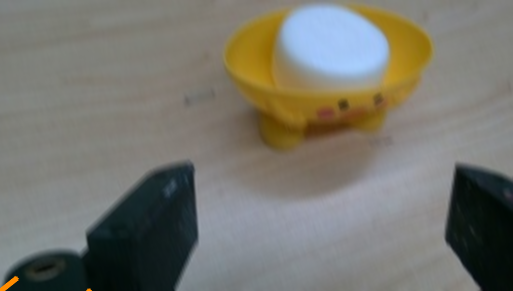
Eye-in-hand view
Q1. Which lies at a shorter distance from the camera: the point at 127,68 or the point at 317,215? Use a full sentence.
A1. In this photo, of the point at 127,68 and the point at 317,215, the one closer to the camera is the point at 317,215.

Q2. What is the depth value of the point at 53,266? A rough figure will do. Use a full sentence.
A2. The distance from the camera to the point at 53,266 is 67mm.

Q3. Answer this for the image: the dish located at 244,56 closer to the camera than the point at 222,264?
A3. no

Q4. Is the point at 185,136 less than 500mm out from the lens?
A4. yes

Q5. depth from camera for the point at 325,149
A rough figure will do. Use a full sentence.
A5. From the look of it, the point at 325,149 is 235mm from the camera.

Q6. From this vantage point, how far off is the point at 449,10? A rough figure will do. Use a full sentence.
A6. The depth of the point at 449,10 is 344mm.

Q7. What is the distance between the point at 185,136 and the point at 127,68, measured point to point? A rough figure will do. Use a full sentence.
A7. The point at 127,68 lies at a distance from the point at 185,136 of about 73mm.

